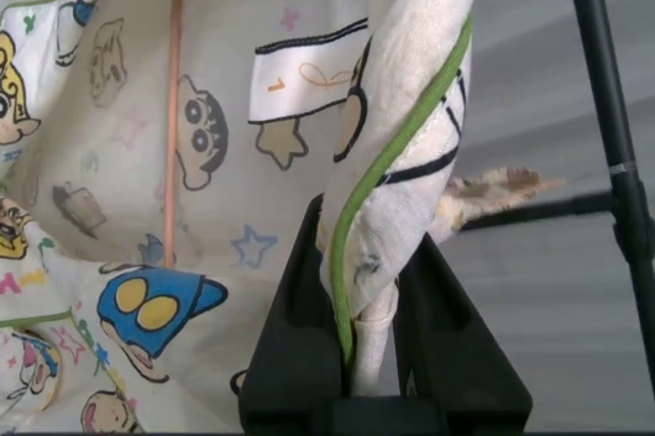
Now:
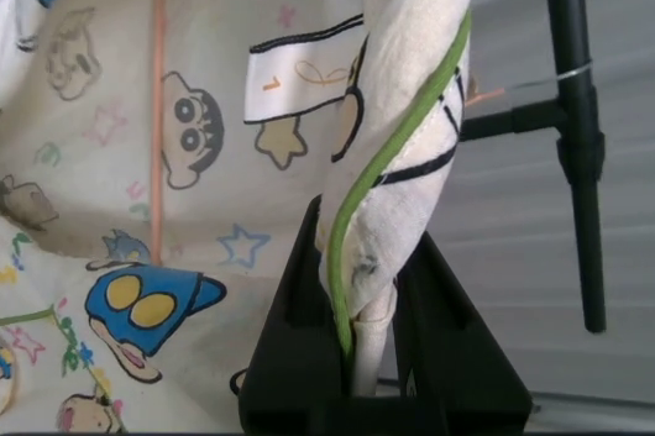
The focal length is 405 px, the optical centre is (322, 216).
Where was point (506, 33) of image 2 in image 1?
[560, 151]
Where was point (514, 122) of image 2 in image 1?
[575, 206]
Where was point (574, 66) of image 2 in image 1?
[622, 160]
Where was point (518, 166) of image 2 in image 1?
[576, 271]
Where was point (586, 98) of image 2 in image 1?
[635, 187]
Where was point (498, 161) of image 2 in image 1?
[556, 265]
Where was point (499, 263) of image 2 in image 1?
[560, 374]
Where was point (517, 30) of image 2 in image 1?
[570, 148]
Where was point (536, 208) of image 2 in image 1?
[597, 315]
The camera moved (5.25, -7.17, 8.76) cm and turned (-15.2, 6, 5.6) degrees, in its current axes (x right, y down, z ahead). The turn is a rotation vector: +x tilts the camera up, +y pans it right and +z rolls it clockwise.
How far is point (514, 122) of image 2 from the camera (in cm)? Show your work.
In image 1: (575, 206)
Lens distortion: small
Corrected for the turn = (575, 206) rotated by (15.2, -6, -5.6) degrees = (523, 76)
Disparity in y = 76 - 122 = -46 px
Pixels from centre = 76 - 216 = -140 px
Depth = (focal length * move down - pixels from centre * move ahead) / disparity = (405 * (-7.17) - (-140) * 8.76) / (-46) = (-2903.85 - (-1226.4)) / (-46) = -1677.45 / (-46) = 36.5 cm
